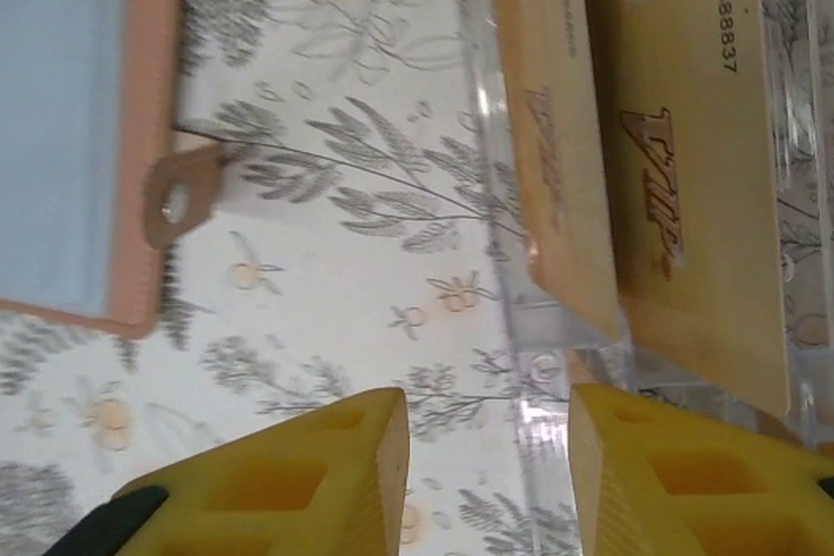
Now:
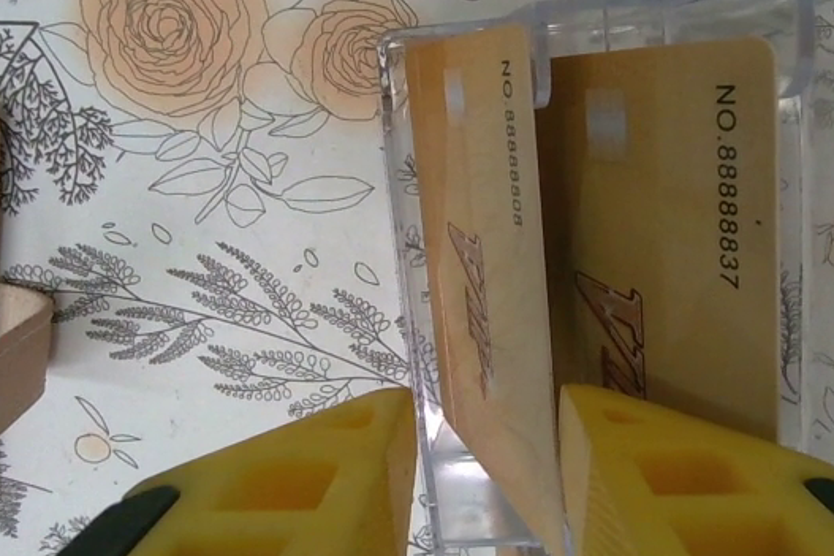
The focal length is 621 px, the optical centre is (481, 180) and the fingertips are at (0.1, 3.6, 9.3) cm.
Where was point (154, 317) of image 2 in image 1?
[296, 163]
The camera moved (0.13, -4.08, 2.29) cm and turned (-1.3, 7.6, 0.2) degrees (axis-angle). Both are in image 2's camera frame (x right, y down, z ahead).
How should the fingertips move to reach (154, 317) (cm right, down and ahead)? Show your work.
Same point in image 1: (296, 163)
Lens distortion: small
Without the rotation = (296, 163) rotated by (1.3, -7.6, -0.2) degrees = (202, 148)
Parallax in y = 148 - 317 = -169 px
Pixels from centre = 148 - 180 = -32 px
Depth = (focal length · move down - pixels from centre · move ahead) / parallax = (621 · (-4.08) - (-32) · 2.29) / (-169) = (-2533.68 - (-73.28)) / (-169) = -2460.4 / (-169) = 14.6 cm
Right of the camera = (x - centre x) · depth / focal length = (154 - 481) · 14.6 / 621 = -7.7 cm
Down from the camera = (y - centre y) · depth / focal length = (317 - 180) · 14.6 / 621 = 3.2 cm
Offset = (right, down, depth) - fingertips = (-7.7, 3.2, 14.6) - (0.1, 3.6, 9.3) = (-7.8, -0.4, 5.3) cm
Between the fingers? no
